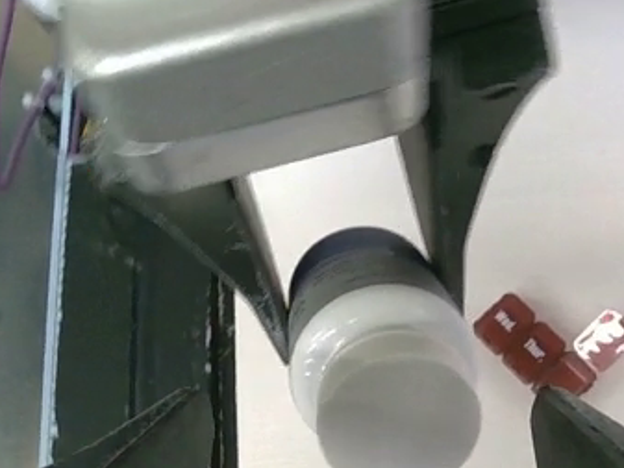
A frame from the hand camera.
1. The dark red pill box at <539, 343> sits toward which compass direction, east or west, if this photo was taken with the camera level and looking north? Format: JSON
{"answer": "east"}
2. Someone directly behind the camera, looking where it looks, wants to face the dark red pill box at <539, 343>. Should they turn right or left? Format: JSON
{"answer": "right"}
